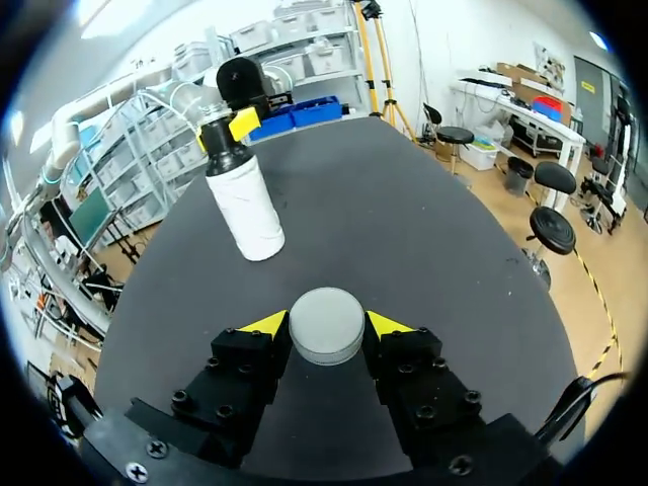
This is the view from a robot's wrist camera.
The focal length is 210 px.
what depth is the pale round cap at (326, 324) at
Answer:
approximately 9.4 centimeters
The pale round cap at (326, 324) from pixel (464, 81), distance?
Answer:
approximately 245.8 centimeters
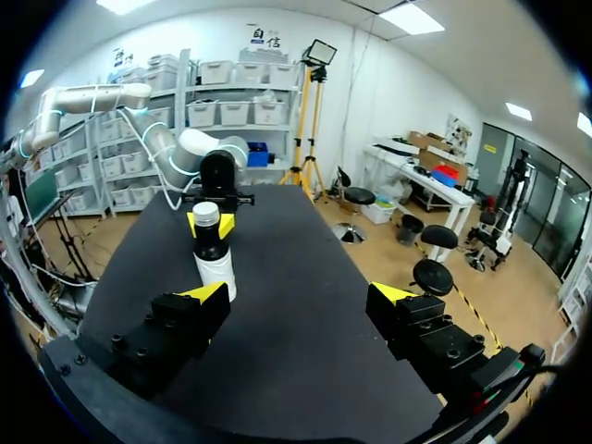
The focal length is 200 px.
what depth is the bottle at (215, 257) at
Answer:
approximately 27.4 centimeters
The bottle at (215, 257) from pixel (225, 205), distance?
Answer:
approximately 10.2 centimeters
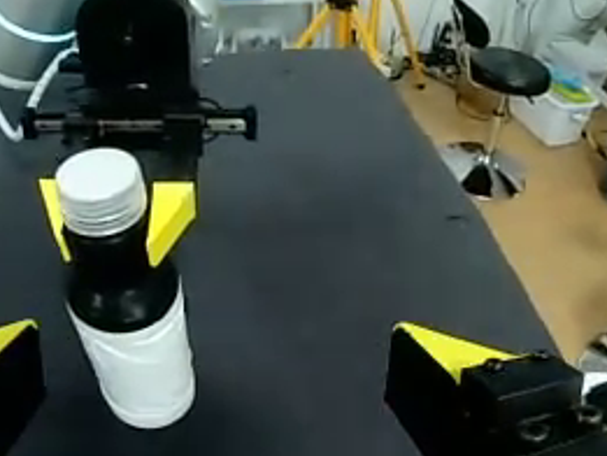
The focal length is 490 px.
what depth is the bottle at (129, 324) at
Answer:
approximately 22.5 centimeters
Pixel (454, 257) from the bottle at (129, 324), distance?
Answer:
approximately 32.4 centimeters
